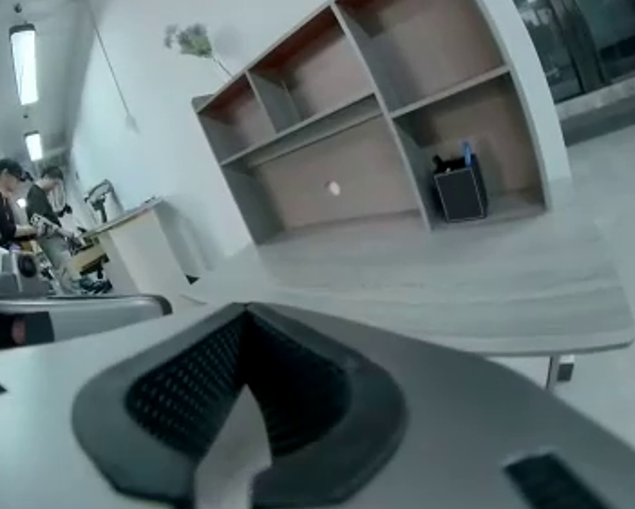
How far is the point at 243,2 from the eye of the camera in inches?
21.40

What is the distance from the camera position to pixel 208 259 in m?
1.519

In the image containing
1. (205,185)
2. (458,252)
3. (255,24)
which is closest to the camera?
(458,252)

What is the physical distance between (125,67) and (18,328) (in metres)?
1.646

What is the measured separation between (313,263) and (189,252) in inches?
50.53

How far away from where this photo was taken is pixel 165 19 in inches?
27.29

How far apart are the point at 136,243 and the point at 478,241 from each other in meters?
1.327

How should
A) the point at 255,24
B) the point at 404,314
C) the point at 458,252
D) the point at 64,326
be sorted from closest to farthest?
the point at 64,326 < the point at 404,314 < the point at 458,252 < the point at 255,24

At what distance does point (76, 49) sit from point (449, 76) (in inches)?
104.35

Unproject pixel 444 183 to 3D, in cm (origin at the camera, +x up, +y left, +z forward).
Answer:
(12.2, -24.5, 51.0)

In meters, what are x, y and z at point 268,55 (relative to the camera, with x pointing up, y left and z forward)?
(0.443, 0.093, 0.499)

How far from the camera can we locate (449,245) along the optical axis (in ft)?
1.609

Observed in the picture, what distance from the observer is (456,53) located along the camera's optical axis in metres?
0.424

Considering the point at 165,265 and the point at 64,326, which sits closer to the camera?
the point at 64,326

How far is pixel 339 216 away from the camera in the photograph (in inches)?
31.83

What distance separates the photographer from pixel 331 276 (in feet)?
1.850

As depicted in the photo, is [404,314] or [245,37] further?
[245,37]

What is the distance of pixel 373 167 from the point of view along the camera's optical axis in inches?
26.05

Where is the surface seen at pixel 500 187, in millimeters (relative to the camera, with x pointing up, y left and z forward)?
(116, -389, 541)

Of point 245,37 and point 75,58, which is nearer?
point 245,37

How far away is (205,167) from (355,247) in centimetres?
79.8

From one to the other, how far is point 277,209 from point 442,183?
555 millimetres

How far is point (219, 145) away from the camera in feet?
2.543
